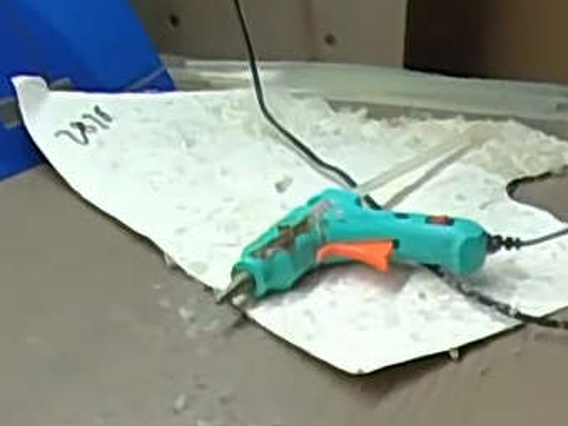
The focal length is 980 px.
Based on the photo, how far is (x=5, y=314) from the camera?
1.602 feet

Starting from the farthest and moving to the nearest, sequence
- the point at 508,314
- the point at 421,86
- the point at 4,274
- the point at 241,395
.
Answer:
the point at 421,86 > the point at 4,274 > the point at 508,314 > the point at 241,395

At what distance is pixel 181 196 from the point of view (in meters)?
0.632

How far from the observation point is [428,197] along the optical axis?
64.0 cm

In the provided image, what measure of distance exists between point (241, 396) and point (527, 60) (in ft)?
2.463

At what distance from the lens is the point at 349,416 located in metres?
0.407

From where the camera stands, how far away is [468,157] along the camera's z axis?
0.689 metres

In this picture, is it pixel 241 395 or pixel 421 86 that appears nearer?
pixel 241 395

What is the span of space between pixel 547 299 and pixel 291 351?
149 millimetres

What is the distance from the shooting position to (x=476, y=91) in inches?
33.37

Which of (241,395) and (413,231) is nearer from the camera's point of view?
(241,395)

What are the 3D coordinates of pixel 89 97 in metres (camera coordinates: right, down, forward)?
(-0.142, -0.085, 0.727)

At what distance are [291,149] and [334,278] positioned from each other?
204 millimetres

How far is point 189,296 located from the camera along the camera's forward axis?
0.510 meters

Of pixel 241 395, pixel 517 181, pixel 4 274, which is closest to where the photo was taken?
pixel 241 395

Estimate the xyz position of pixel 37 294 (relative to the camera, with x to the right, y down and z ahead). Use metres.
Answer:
(-0.124, 0.041, 0.507)

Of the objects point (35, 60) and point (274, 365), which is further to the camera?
point (35, 60)

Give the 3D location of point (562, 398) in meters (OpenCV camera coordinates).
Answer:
(0.123, 0.082, 0.428)

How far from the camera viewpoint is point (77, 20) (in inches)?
29.64

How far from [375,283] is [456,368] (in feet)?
0.270

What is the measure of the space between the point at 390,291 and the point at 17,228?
0.223m

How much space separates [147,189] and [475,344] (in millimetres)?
262

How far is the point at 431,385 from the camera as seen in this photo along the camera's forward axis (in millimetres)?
431
